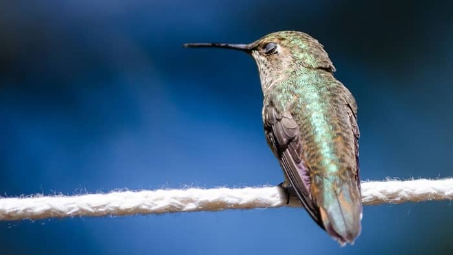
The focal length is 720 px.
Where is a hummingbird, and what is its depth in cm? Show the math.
Pixel: (310, 128)
Opposite edges: (273, 33), (353, 243)
Span in the image = √((353 - 273)² + (243 - 33)²) = 225 px
Physical span ≈ 5.9 cm
Distance = focal length × physical span / span in the image = 720 × 5.9 / 225 = 18.9 cm
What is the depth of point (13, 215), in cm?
15.2
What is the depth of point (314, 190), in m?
0.176
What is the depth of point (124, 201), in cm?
15.5
